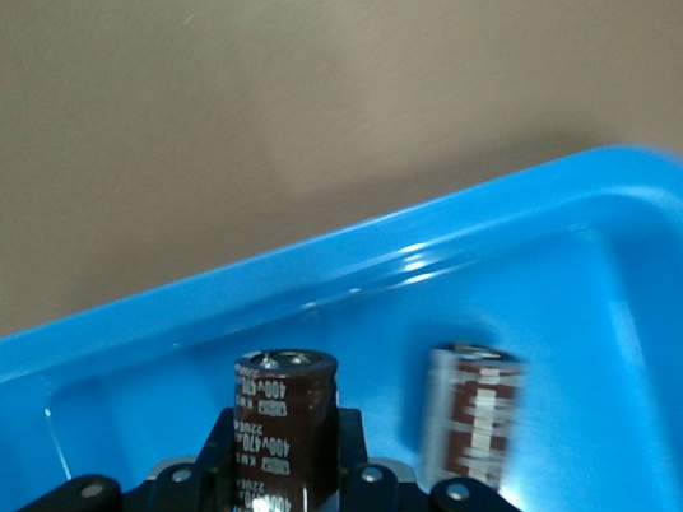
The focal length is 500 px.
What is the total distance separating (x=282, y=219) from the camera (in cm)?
17.8

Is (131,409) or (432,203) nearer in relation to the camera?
(432,203)

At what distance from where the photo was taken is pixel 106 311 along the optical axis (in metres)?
0.144

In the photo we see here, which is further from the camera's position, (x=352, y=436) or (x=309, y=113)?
(x=309, y=113)

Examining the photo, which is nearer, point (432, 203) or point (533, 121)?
point (432, 203)

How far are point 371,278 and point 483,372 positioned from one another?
0.158 ft

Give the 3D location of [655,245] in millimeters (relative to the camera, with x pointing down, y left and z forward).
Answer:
(-3, -99, 159)

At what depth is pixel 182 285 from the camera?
0.144m

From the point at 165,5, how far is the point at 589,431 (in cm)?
21.5

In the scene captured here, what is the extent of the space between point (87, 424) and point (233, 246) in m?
0.086

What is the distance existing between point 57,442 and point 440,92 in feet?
0.619

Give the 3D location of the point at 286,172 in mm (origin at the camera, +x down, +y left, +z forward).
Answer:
(-30, 20, 177)

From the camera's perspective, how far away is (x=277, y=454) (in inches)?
4.93

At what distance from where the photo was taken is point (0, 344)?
0.145 meters

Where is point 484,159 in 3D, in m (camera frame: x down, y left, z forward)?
(-0.034, -0.050, 0.177)

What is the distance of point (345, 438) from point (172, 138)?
0.391 feet

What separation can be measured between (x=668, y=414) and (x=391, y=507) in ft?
0.411

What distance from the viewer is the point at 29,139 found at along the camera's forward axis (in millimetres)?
176

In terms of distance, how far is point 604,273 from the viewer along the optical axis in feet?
0.575

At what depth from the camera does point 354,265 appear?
0.144 m

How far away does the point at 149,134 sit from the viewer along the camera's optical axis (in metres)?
0.177
